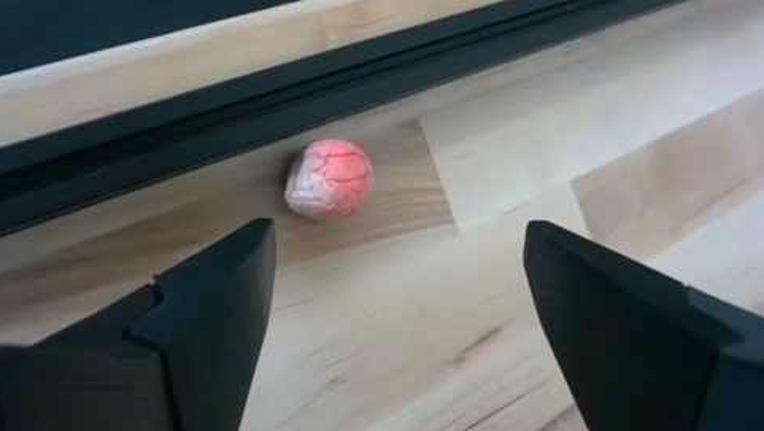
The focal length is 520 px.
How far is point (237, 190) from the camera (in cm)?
16.4
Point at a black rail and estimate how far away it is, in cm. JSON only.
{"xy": [318, 83], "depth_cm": 15.7}
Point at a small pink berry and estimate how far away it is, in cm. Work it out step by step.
Pixel: (329, 178)
Edges: (286, 179), (372, 179)
Size in the image = 372 - 286 = 86 px
True size ≈ 2.6 cm
Depth = focal length × true size / size in the image = 520 × 2.6 / 86 = 15.7 cm
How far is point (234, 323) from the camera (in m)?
0.080
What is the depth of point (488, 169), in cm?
19.1
